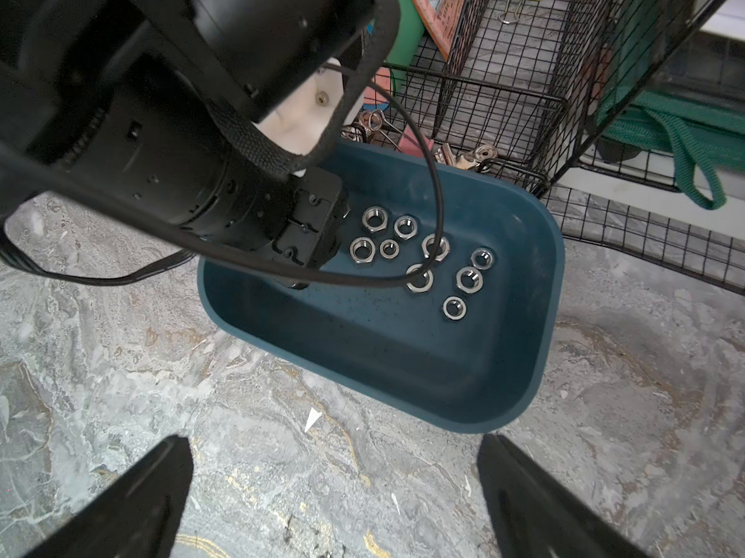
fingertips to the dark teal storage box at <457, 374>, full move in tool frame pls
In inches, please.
3.7 in to the right; 3.8 in down; 5.3 in forward
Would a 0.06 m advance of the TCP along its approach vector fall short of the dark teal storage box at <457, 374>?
Yes
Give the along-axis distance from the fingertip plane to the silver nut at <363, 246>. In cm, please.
Approximately 21.4 cm
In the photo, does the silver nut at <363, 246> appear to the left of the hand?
No
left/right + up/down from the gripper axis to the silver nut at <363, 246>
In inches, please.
0.8 in to the right; 1.0 in down
